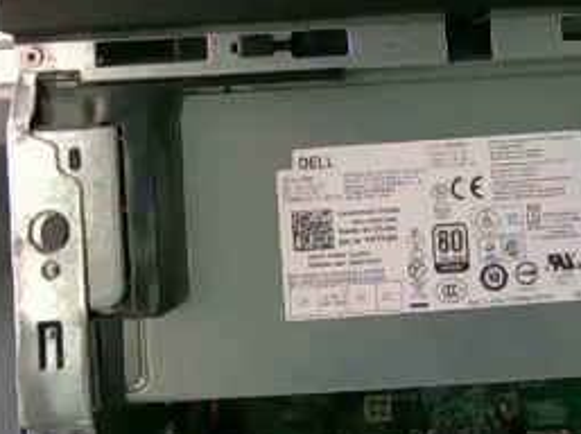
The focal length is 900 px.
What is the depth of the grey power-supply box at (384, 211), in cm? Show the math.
Real span ≈ 7.7 cm
Edge pixels: (377, 75), (394, 384)
Span in the image = sqrt((394 - 377)^2 + (384 - 75)^2) = 309 px
Depth = focal length * real span / span in the image = 900 * 7.7 / 309 = 22.4 cm
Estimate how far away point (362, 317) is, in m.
0.222
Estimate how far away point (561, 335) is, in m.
0.223
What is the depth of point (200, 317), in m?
0.221
